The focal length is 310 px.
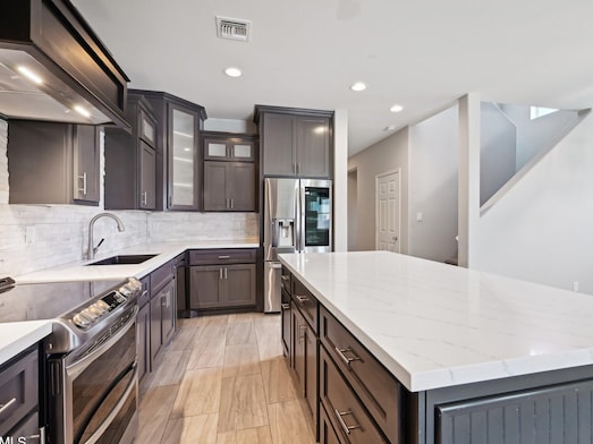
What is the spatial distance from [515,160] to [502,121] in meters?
0.75

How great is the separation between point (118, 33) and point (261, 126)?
6.02 ft

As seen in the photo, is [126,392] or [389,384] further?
[126,392]

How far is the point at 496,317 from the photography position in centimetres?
97

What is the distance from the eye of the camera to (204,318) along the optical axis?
3.79 metres

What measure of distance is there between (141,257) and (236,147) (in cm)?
205

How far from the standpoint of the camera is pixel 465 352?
2.41 ft

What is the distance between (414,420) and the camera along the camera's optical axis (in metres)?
0.72

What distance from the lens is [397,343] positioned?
0.79 metres

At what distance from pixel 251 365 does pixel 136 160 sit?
2175 millimetres

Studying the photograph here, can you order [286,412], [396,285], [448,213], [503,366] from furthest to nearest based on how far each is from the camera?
1. [448,213]
2. [286,412]
3. [396,285]
4. [503,366]

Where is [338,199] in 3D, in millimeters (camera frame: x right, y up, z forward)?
(552, 288, 4050)

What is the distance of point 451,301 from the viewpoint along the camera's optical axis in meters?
1.16

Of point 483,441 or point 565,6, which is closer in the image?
point 483,441

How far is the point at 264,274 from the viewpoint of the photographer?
12.9ft

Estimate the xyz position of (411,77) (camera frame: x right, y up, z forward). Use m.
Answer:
(1.16, 1.46, 3.12)

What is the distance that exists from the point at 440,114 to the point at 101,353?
17.7 ft

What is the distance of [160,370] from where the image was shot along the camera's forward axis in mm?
2502

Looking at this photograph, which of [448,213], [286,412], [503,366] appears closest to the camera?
[503,366]

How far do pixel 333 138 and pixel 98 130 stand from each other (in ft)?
8.85

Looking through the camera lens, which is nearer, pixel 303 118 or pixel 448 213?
pixel 303 118

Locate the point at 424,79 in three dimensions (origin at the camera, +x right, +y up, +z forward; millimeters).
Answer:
(1326, 1469, 3179)

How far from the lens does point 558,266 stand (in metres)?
4.08
